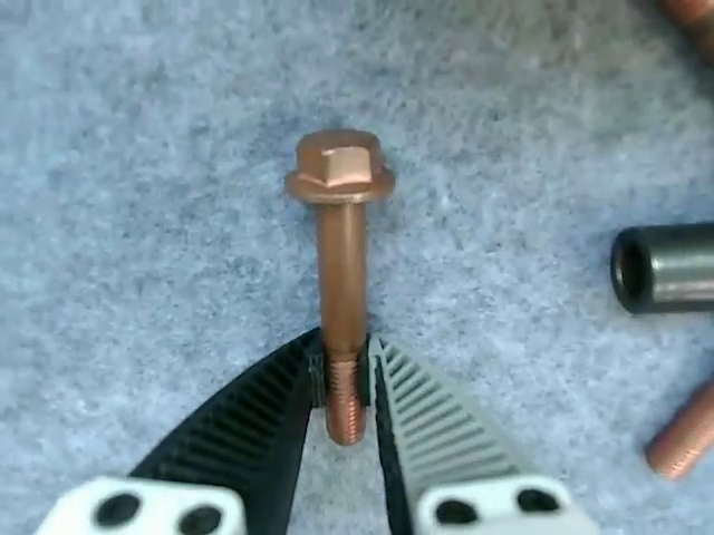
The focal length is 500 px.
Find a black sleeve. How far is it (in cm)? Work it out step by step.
Position in the image: (669, 269)
Opposite edges: (660, 225), (664, 312)
Size in pixels = √((664 − 660)² + (312 − 225)²) = 87 px
Real size ≈ 1.7 cm
Distance from the camera = focal length × real size ÷ size in pixels = 500 × 1.7 ÷ 87 = 9.8 cm
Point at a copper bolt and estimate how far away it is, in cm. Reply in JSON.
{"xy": [340, 239], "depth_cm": 9.2}
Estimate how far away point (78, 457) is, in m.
0.125
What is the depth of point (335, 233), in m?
0.092
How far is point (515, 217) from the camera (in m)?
0.098
